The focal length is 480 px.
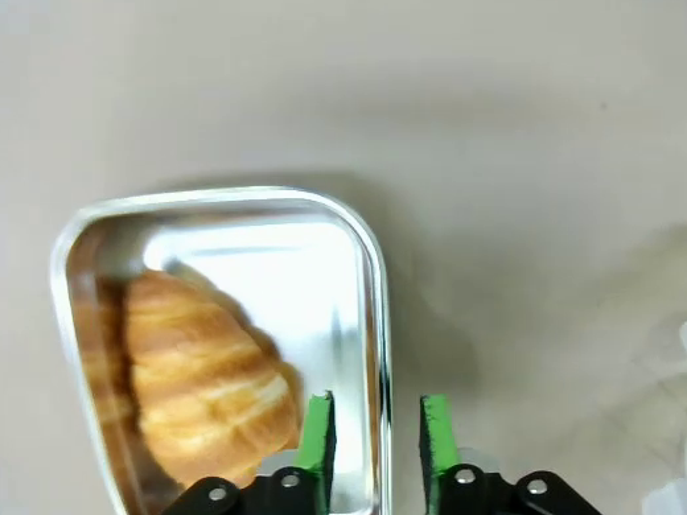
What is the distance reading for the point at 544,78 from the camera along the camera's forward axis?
0.184 m

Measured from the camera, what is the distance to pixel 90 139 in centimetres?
21.5

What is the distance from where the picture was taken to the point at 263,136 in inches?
8.03

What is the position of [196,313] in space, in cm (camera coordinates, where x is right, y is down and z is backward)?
(-6.3, 2.4, -19.7)

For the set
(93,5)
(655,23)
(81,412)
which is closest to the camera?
(655,23)

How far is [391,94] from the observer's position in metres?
0.194

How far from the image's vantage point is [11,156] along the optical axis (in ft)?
0.732

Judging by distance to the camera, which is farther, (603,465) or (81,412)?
(81,412)

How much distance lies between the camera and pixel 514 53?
0.184m

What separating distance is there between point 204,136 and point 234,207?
4.2 cm

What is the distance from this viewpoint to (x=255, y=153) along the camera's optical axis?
20.6 cm

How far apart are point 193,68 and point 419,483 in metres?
0.229

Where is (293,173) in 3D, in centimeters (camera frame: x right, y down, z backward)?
(-2.1, -3.6, -20.5)

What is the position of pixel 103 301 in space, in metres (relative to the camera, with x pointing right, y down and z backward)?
(-0.107, 0.019, -0.195)

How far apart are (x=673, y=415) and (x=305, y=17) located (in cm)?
26.6

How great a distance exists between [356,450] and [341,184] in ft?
0.392

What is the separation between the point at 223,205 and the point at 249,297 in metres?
0.047

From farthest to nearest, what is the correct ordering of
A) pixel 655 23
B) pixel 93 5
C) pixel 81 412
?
pixel 81 412 → pixel 93 5 → pixel 655 23

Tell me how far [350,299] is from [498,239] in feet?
0.225

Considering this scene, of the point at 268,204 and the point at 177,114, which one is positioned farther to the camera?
the point at 177,114

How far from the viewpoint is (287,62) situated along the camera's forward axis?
197 mm

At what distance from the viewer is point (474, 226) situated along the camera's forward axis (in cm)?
19.9

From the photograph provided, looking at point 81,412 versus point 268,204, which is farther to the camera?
point 81,412
